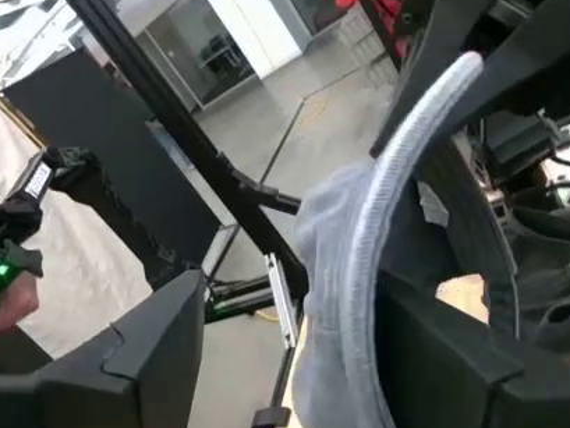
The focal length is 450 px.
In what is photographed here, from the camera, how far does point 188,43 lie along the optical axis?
536.4cm

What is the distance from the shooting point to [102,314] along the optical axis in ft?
7.814

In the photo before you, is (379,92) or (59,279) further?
(379,92)

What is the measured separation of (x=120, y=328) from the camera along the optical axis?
0.071 meters

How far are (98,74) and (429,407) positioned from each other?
327.9cm

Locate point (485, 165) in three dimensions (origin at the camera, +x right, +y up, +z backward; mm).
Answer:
(243, 60, -577)

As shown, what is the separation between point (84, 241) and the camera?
8.147 feet

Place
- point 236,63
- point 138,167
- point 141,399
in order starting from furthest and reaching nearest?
point 236,63, point 138,167, point 141,399

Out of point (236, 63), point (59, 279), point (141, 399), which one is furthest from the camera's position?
point (236, 63)

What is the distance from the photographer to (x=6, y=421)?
0.107 feet

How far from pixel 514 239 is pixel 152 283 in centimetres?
59.6

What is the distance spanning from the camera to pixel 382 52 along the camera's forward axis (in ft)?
8.807

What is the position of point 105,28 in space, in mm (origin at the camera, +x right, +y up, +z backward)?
(-241, 249, -574)

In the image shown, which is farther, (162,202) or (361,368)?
(162,202)

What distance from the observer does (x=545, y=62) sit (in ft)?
0.547

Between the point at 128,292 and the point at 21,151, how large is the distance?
99.6 cm

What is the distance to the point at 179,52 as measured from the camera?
537.2 centimetres

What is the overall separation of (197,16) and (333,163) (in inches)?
124.15

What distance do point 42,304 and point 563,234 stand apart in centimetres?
221.8

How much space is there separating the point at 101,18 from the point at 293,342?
54.6cm

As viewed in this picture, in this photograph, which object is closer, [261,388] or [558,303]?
[558,303]

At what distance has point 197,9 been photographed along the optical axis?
17.258ft

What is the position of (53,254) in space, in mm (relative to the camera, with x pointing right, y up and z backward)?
(-1239, -217, -2281)
